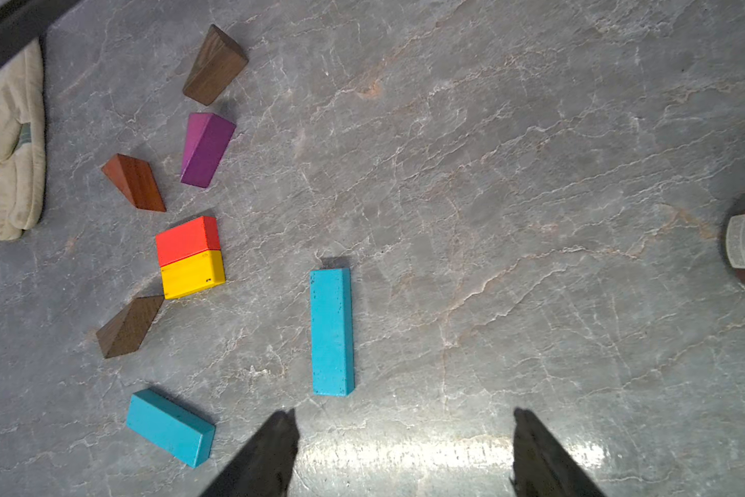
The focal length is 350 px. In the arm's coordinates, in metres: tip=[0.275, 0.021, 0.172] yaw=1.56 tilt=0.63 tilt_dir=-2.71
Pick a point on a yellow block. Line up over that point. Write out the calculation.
Yellow block: at (196, 273)
Spot straight below the gripper: (463, 338)
Error right in the image ≈ -0.233 m
Error up in the image ≈ 0.041 m
Image right, in the arm's axes = (cos(yaw), sin(yaw)) = (cos(1.56), sin(1.56)) = (0.011, 1.000)
Image up, in the arm's axes = (-sin(yaw), cos(yaw)) = (-1.000, 0.011)
Move = error right * image right + error up * image up = -0.233 * (0.011, 1.000) + 0.041 * (-1.000, 0.011) = (-0.044, -0.233) m
Goal = tip + move = (0.275, 0.021) + (-0.044, -0.233) = (0.231, -0.212) m
Distance to move = sqrt((-0.044)^2 + (-0.233)^2) = 0.237 m
Lined up before the move (within 0.02 m)? 0.237 >= 0.02, so no
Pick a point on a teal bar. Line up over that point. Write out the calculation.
Teal bar: at (158, 420)
Spot straight below the gripper: (463, 338)
Error right in the image ≈ -0.271 m
Error up in the image ≈ -0.083 m
Image right, in the arm's axes = (cos(yaw), sin(yaw)) = (cos(1.56), sin(1.56)) = (0.011, 1.000)
Image up, in the arm's axes = (-sin(yaw), cos(yaw)) = (-1.000, 0.011)
Move = error right * image right + error up * image up = -0.271 * (0.011, 1.000) + (-0.083) * (-1.000, 0.011) = (0.080, -0.272) m
Goal = tip + move = (0.275, 0.021) + (0.080, -0.272) = (0.355, -0.251) m
Distance to move = sqrt(0.080^2 + (-0.272)^2) = 0.284 m
Lined up before the move (within 0.02 m)? 0.284 >= 0.02, so no
